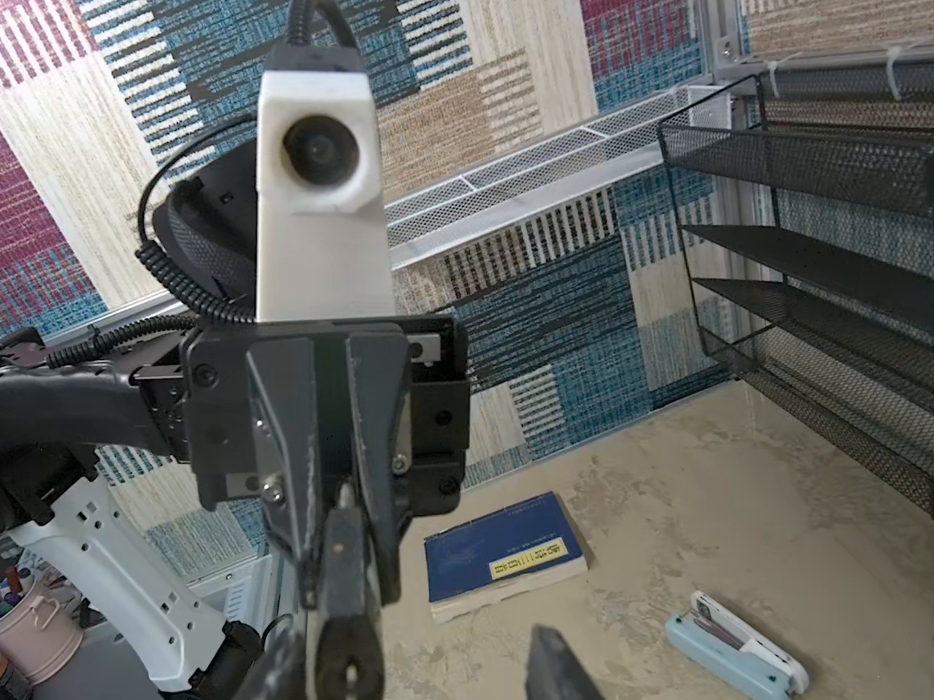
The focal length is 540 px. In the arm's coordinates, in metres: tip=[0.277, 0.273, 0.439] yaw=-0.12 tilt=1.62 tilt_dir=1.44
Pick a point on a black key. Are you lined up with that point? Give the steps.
Black key: at (349, 616)
Spot straight below the gripper: below the image
Gap right in the image ~ -0.008 m
Gap up in the image ~ 0.004 m
Image right, in the arm's axes = (cos(yaw), sin(yaw)) = (cos(-0.12), sin(-0.12)) = (0.993, -0.120)
Image up, in the arm's axes = (-sin(yaw), cos(yaw)) = (0.120, 0.993)
Move = gap right * image right + gap up * image up = -0.008 * (0.993, -0.120) + 0.004 * (0.120, 0.993) = (-0.007, 0.005) m
New position = tip + move = (0.277, 0.273) + (-0.007, 0.005) = (0.270, 0.278) m
Length of the move = sqrt((-0.007)**2 + 0.005**2) = 0.009 m
Lined up (within 0.02 m)? 0.009 < 0.02, so yes
